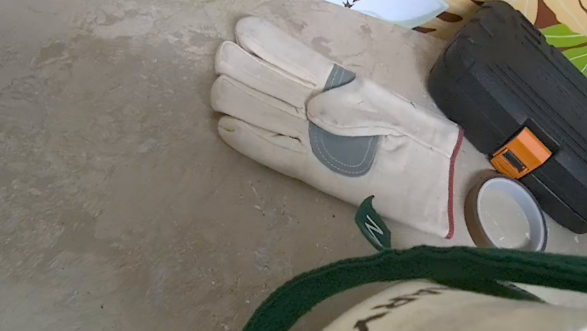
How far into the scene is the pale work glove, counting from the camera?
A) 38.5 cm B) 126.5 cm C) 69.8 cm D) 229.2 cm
A)
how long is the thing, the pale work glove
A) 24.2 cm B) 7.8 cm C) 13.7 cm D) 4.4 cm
A)
